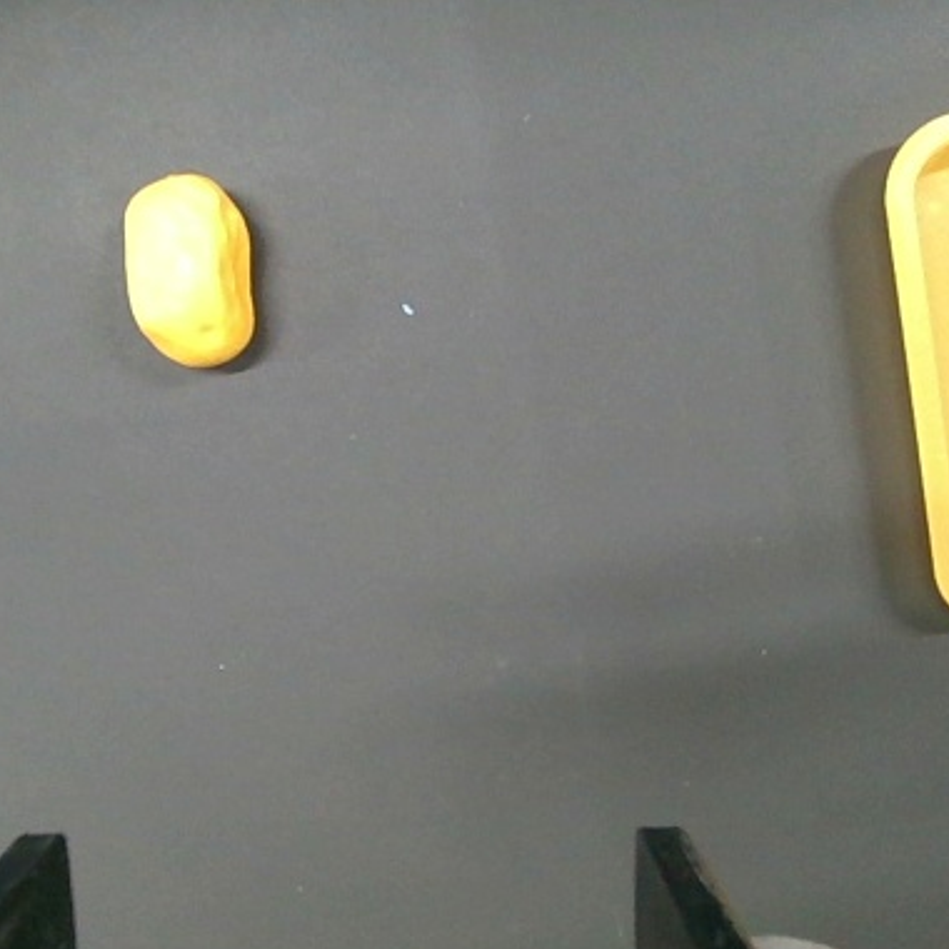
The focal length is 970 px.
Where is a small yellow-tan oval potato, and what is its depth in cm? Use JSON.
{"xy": [191, 290], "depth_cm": 46.9}
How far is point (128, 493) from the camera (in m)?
0.537
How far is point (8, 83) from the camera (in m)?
0.499
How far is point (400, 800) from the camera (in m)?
0.566
